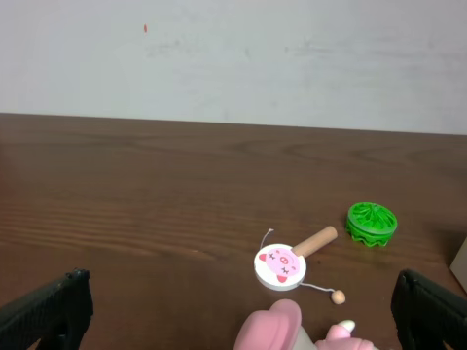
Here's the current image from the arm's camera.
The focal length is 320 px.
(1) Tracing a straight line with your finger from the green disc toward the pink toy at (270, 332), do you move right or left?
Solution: left
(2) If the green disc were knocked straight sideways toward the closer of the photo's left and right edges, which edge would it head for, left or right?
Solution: right
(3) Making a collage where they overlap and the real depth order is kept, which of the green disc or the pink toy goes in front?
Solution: the pink toy
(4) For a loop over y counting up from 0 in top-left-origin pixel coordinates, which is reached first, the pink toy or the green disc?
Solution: the green disc
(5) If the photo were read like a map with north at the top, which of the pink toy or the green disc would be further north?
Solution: the green disc
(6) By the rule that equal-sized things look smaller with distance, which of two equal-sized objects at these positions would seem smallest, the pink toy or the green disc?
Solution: the green disc
